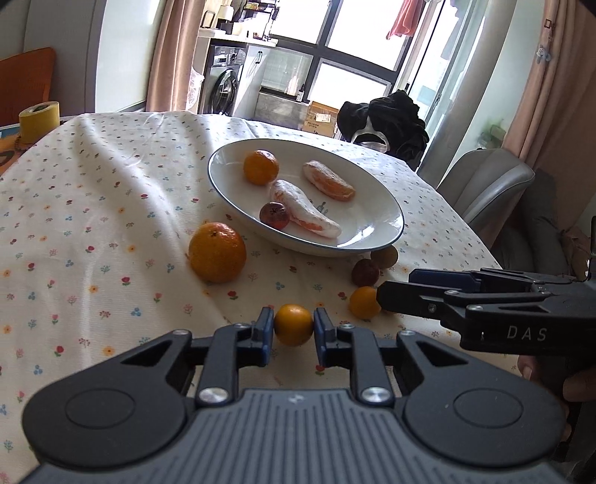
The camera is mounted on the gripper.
The camera depth at the white blue-rimmed plate @ (231, 179) is 27.9 cm.
The camera depth at the small round orange kumquat @ (293, 325) is 13.2 cm.
The camera depth at the spot at (485, 150) is 102.6 cm.
The camera depth at the spot at (322, 99) is 260.9 cm.
The camera depth at the spot at (352, 134) is 120.8 cm.
